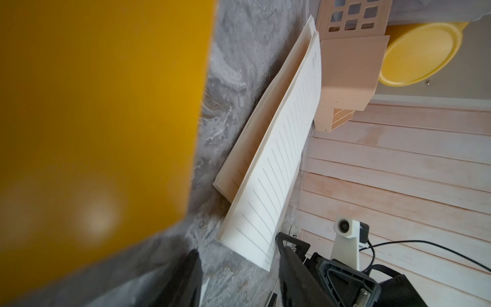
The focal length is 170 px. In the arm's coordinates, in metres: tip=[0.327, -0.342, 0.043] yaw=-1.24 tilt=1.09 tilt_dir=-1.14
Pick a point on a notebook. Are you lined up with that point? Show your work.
Notebook: pixel (256, 176)
Going straight down, the gripper lands at: (229, 248)
Error right in the picture ~ 0.029 m
Error up in the picture ~ 0.030 m
Picture right, in the arm's axes = (cos(yaw), sin(yaw)) = (cos(-1.24), sin(-1.24)) = (0.325, -0.946)
Picture up, in the arm's axes = (-sin(yaw), cos(yaw)) = (0.946, 0.325)
Move = error right * picture right + error up * picture up = 0.029 * (0.325, -0.946) + 0.030 * (0.946, 0.325) = (0.038, -0.018) m
Target = tip + move = (0.327, -0.342) + (0.038, -0.018) = (0.365, -0.360) m
Length of the move = sqrt(0.038**2 + (-0.018)**2) = 0.042 m
Lined up (within 0.02 m)? 0.042 >= 0.02, so no
